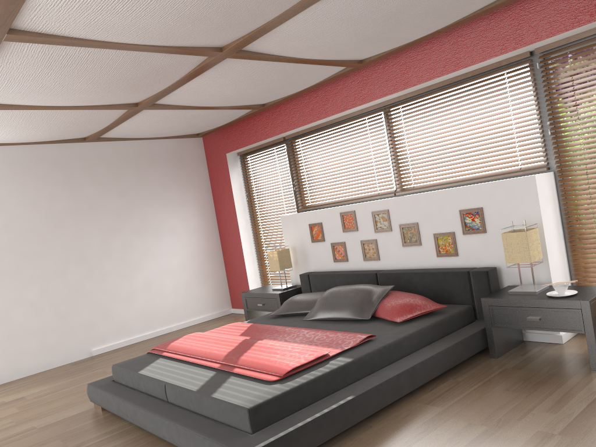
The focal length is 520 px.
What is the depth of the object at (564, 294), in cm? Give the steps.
Edges: (546, 294), (578, 292)
Actual size ≈ 20.4 cm
Size in pixels = sqrt((578 - 546)^2 + (294 - 292)^2) = 32 px
Distance = focal length * actual size / size in pixels = 520 * 20.4 / 32 = 331.5 cm
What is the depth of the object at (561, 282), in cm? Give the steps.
Edges: (545, 284), (577, 281)
Actual size ≈ 20.6 cm
Size in pixels = sqrt((577 - 545)^2 + (284 - 281)^2) = 32 px
Distance = focal length * actual size / size in pixels = 520 * 20.6 / 32 = 334.8 cm
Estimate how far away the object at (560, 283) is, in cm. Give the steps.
Edges: (542, 285), (577, 281)
Actual size ≈ 22.4 cm
Size in pixels = sqrt((577 - 542)^2 + (285 - 281)^2) = 35 px
Distance = focal length * actual size / size in pixels = 520 * 22.4 / 35 = 332.8 cm
